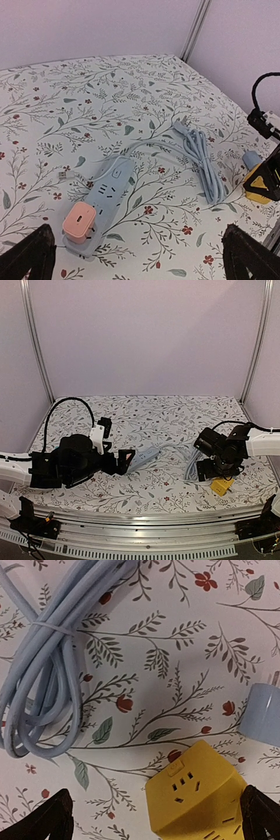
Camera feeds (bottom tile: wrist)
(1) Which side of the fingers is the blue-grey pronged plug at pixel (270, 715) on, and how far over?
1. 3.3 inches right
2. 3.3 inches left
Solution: 1.
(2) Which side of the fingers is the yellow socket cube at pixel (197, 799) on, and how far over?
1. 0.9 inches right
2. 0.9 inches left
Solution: 1.
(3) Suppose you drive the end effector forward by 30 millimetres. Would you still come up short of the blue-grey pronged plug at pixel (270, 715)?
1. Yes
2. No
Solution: 1.
